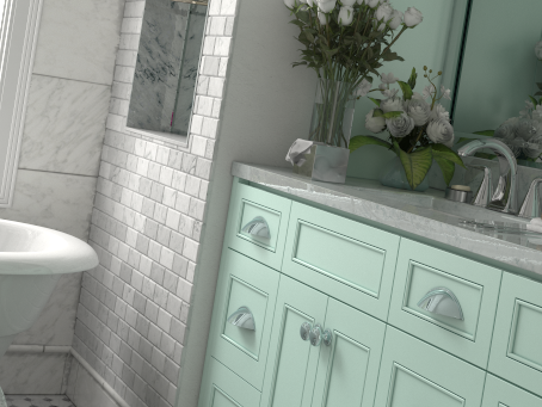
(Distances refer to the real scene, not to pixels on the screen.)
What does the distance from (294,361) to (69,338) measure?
6.13ft

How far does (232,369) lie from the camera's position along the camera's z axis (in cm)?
330

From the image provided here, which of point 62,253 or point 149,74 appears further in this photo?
point 149,74

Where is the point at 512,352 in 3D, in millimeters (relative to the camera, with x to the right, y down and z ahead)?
(485, 300, 2106)

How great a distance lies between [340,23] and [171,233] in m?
0.99

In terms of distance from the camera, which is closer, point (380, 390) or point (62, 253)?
point (380, 390)

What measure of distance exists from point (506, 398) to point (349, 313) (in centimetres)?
66

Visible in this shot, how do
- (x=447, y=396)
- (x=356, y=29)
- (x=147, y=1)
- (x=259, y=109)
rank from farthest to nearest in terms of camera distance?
(x=147, y=1) → (x=259, y=109) → (x=356, y=29) → (x=447, y=396)

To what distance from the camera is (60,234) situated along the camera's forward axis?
3925 mm

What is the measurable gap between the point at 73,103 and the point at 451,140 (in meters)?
1.78

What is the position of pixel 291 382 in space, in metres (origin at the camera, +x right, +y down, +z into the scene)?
(0.06, 0.49, 2.95)

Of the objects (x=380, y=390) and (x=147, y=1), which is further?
(x=147, y=1)

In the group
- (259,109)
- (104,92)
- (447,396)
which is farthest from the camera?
(104,92)

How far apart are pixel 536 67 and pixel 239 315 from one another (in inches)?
46.9

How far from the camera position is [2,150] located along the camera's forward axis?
4.35 meters

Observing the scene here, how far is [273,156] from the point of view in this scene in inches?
138

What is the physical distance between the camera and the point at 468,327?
88.4 inches

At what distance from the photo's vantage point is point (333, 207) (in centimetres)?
281

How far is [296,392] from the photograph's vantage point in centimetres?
292

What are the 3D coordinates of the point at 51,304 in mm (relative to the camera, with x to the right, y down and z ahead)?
(-897, 415, 4535)

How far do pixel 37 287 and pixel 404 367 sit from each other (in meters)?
1.52

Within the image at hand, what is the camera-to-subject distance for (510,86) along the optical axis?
333 cm

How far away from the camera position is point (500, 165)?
3.00 meters
